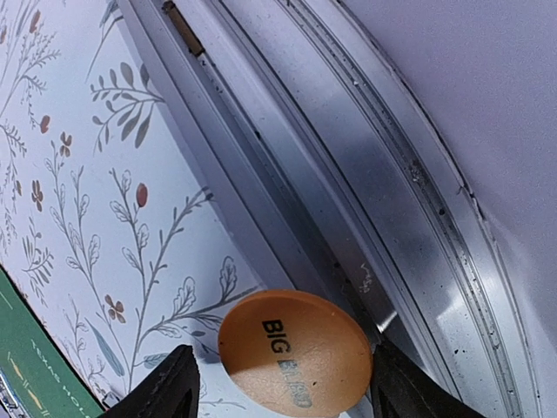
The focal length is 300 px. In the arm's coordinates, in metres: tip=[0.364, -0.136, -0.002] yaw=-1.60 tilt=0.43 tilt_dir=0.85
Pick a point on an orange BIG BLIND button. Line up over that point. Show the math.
Orange BIG BLIND button: pixel (294, 352)
Where the gripper would land: (283, 359)
Error right in the picture ≈ 0.009 m
Error up in the picture ≈ 0.014 m
Picture right, in the arm's axes = (cos(yaw), sin(yaw)) = (cos(-1.60), sin(-1.60)) = (-0.029, -1.000)
Picture up, in the arm's axes = (-sin(yaw), cos(yaw)) = (1.000, -0.029)
Move = error right * picture right + error up * picture up = 0.009 * (-0.029, -1.000) + 0.014 * (1.000, -0.029) = (0.014, -0.009) m
Goal = tip + move = (0.364, -0.136) + (0.014, -0.009) = (0.378, -0.145) m
Distance to move = sqrt(0.014^2 + (-0.009)^2) = 0.017 m
Lined up before moving (within 0.02 m)? 0.017 < 0.02, so yes
